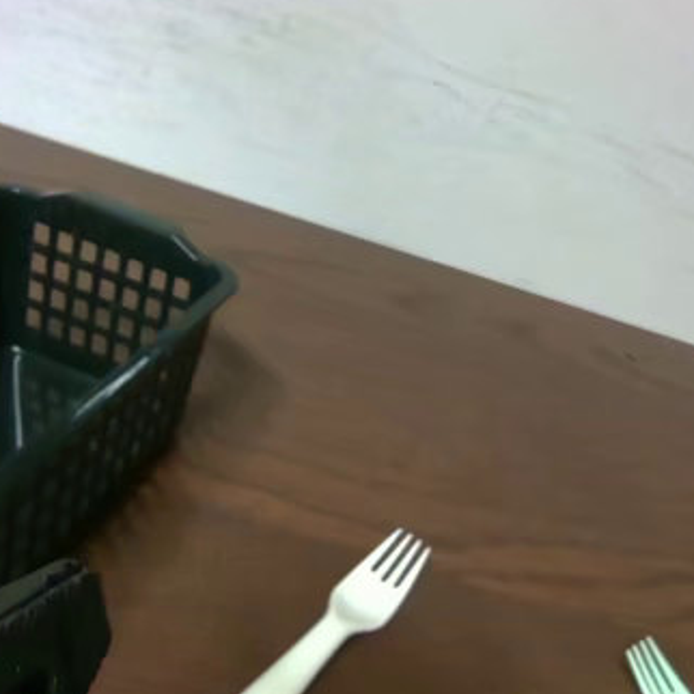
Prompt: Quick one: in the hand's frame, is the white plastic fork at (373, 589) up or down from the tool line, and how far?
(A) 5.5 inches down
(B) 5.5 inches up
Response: A

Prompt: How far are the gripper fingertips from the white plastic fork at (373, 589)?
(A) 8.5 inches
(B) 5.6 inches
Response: A

